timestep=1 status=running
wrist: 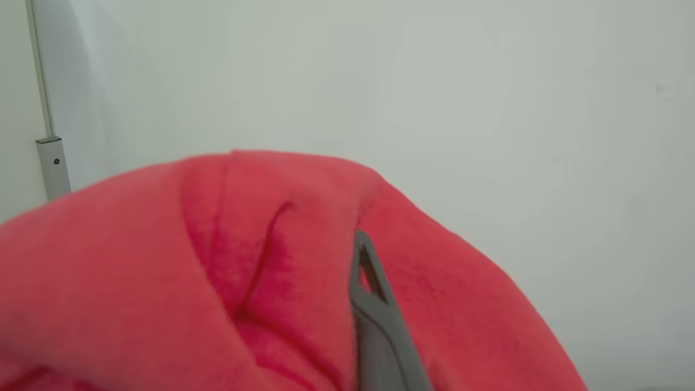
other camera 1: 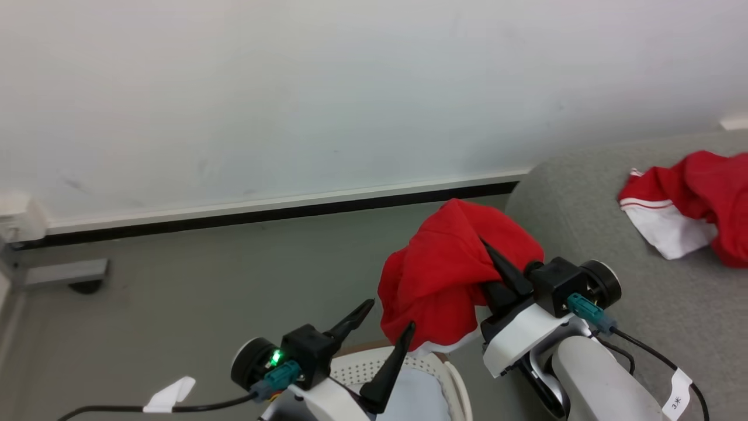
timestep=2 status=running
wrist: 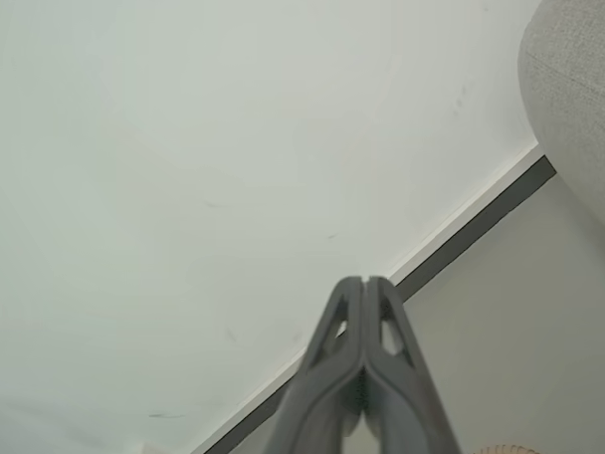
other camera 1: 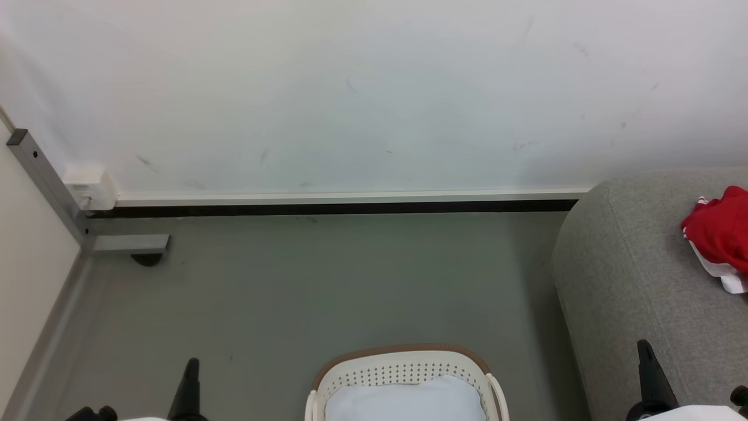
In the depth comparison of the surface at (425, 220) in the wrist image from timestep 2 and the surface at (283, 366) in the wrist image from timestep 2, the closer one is the surface at (425, 220) in the wrist image from timestep 2.
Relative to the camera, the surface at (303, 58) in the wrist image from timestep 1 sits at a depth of 69.8 cm.
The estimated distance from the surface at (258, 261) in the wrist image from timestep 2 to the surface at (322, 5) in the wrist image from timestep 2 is 40.1 cm.
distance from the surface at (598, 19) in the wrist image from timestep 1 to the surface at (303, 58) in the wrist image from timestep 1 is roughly 43.7 cm
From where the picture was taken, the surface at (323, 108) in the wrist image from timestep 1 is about 71.0 cm away.
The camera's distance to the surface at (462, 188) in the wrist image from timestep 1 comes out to 64.8 cm.
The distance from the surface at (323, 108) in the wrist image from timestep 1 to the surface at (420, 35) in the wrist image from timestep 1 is 20.3 cm.
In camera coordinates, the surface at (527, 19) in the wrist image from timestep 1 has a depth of 54.3 cm.
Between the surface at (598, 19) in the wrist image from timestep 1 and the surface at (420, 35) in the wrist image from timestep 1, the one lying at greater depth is the surface at (420, 35) in the wrist image from timestep 1.
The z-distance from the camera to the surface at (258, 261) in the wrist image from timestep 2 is 82.9 cm.
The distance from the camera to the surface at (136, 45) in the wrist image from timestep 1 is 84.9 cm.
